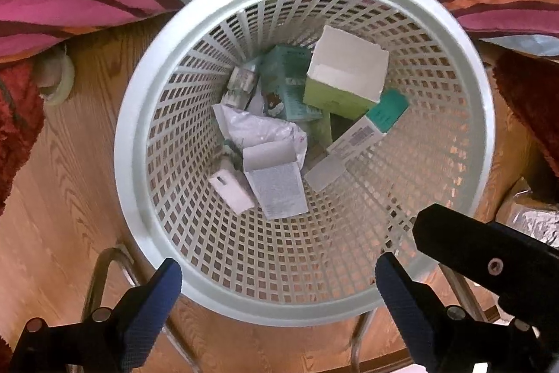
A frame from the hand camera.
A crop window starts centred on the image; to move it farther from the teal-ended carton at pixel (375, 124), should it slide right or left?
left
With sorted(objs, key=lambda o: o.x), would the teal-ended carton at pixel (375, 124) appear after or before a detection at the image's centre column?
after
